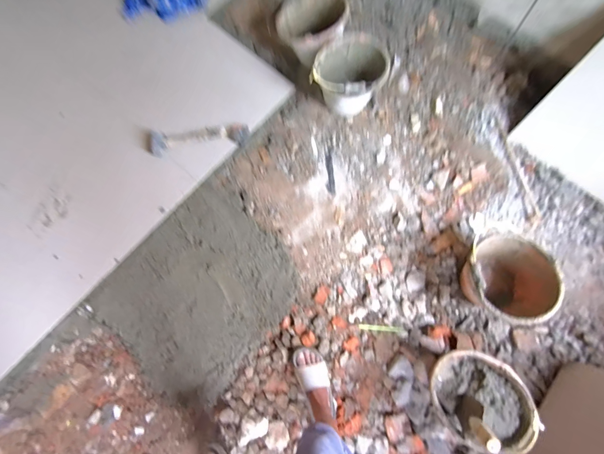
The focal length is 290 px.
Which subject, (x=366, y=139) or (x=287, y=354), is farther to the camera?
(x=366, y=139)

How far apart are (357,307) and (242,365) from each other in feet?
1.581

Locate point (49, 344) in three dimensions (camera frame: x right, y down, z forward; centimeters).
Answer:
(-96.4, 44.8, 112.7)

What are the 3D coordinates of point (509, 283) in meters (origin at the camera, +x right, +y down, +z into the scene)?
(0.777, 0.213, 1.101)

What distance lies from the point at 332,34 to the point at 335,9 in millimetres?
163

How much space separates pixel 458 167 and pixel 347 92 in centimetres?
57.7

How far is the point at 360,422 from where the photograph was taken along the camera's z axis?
3.365 feet

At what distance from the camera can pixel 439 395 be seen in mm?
904

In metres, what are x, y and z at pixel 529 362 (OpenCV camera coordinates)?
(0.838, 0.499, 1.083)

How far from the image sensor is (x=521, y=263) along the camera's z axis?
1.071 metres

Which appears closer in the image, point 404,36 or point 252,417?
point 252,417

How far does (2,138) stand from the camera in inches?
47.93

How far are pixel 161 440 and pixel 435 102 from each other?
1.722m

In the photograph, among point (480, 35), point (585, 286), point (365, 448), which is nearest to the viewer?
point (365, 448)

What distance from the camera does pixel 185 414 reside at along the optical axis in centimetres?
106.3

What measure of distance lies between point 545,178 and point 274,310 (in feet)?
4.075

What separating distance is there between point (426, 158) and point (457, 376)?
32.37 inches

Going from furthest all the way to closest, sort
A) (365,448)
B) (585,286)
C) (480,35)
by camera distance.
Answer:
(480,35) → (585,286) → (365,448)

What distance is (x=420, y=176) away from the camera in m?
1.224

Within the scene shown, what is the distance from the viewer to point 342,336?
43.65 inches

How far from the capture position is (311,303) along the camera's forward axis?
113.3 centimetres

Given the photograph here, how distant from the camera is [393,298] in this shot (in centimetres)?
115.2

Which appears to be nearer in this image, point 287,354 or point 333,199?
point 287,354
